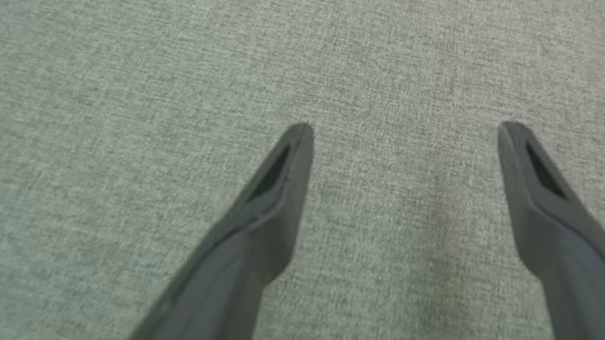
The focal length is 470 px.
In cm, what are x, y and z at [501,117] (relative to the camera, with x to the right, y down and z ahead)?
(6.6, -1.7, 14.4)

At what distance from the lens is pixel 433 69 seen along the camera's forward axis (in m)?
0.155

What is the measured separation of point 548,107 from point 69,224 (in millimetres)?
149

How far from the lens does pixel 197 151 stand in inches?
5.59

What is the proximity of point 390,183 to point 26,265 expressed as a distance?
0.095 meters

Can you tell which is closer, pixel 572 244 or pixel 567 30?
pixel 572 244

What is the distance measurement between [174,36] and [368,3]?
0.071 metres

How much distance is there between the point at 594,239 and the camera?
65 millimetres

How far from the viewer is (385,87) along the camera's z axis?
15.1 centimetres

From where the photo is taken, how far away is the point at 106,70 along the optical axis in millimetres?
157

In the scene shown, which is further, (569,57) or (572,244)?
(569,57)

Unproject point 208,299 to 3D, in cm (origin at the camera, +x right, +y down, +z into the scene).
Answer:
(-1.3, 1.9, 7.3)

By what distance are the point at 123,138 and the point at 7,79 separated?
0.044m

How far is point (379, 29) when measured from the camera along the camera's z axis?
0.164 metres

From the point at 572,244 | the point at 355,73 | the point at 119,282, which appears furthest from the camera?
the point at 355,73

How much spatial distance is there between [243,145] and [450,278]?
71mm

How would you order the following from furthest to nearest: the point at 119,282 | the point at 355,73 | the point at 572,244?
the point at 355,73, the point at 119,282, the point at 572,244

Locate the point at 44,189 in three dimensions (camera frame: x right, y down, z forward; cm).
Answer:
(-6.9, 0.5, 13.8)

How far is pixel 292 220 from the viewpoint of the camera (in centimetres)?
9.1

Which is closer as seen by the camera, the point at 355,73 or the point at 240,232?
the point at 240,232

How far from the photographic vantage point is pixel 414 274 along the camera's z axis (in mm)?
123

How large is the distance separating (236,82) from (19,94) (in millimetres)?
63

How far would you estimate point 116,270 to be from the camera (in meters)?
0.128
